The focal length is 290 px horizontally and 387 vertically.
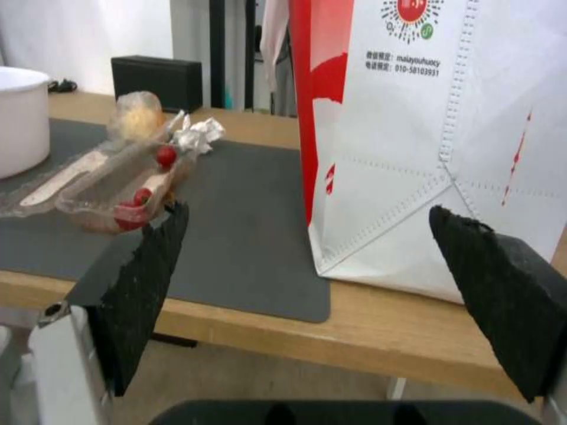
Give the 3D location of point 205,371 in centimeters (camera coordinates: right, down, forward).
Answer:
(-31.9, 48.4, 115.8)

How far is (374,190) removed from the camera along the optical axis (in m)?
0.27

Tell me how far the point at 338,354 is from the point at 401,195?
0.395 ft

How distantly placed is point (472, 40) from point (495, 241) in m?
0.19

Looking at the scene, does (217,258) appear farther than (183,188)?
No

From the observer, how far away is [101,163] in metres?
0.43

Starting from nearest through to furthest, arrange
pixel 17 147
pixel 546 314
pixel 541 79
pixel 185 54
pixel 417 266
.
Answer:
pixel 546 314, pixel 541 79, pixel 417 266, pixel 17 147, pixel 185 54

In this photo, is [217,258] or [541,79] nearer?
[541,79]

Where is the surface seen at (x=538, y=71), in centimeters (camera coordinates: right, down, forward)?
(19.0, -7.9, 21.4)

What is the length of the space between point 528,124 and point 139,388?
1.27 metres

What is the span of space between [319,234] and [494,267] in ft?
0.68

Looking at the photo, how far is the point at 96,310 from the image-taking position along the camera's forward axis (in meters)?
0.08

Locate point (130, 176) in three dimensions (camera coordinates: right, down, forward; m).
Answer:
(-0.236, -0.041, 0.438)

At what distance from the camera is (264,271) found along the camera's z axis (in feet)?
0.98

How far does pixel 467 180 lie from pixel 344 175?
0.345 ft

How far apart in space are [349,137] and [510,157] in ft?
0.43

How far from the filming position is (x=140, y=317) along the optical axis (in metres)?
0.10

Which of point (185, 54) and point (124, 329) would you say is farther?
point (185, 54)

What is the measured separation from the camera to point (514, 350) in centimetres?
8.0

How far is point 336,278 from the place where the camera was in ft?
0.95

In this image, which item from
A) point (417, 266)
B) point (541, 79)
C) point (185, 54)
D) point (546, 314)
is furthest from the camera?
point (185, 54)

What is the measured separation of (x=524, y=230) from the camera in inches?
9.87

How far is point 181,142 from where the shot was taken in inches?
21.17
